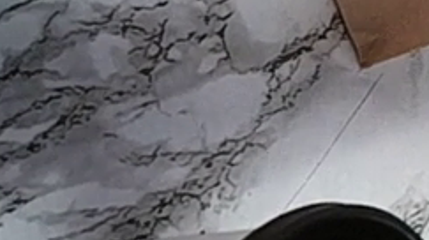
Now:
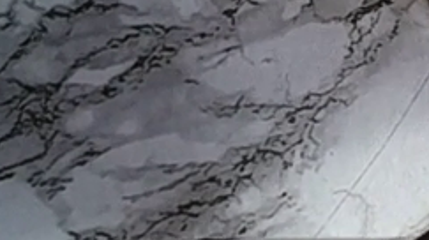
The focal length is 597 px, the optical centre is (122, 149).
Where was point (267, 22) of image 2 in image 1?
[183, 77]
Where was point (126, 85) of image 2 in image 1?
[49, 141]
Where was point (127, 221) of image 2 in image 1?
out of view
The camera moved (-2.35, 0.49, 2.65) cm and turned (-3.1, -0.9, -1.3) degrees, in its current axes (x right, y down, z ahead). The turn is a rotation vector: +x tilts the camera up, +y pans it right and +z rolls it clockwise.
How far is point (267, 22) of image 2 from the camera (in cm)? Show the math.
Same point in image 1: (183, 77)
Lens distortion: too large to triangulate
Depth ~ 20.7 cm
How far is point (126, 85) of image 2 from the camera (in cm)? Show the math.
Same point in image 1: (49, 141)
Lens distortion: small
Without the rotation = (49, 141) rotated by (3.1, 0.9, 1.3) degrees = (59, 107)
Parallax in x = 59 - 126 = -67 px
Pixels from centre = 59 - 122 = -63 px
Depth = (focal length * move right - pixels from centre * move ahead) / parallax = (597 * (-2.35) - (-63) * 2.65) / (-67) = (-1402.95 - (-166.95)) / (-67) = -1236 / (-67) = 18.4 cm
